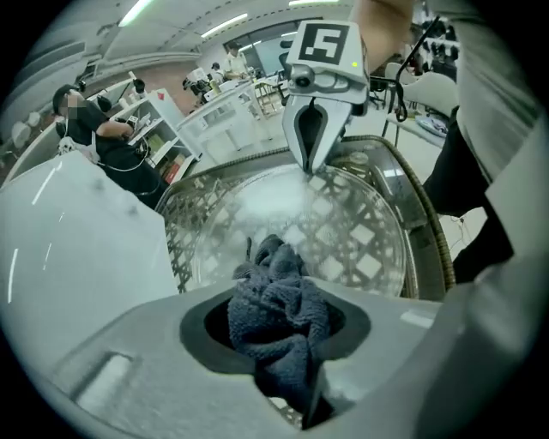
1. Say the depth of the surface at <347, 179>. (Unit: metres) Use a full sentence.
The distance from the camera to the surface at <347, 179> is 0.18 m.
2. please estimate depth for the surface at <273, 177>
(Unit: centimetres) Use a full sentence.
The camera is separated from the surface at <273, 177> by 22 cm.
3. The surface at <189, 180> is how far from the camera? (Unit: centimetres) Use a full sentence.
The z-distance from the camera to the surface at <189, 180> is 35 cm.
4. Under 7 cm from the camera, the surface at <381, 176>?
nope
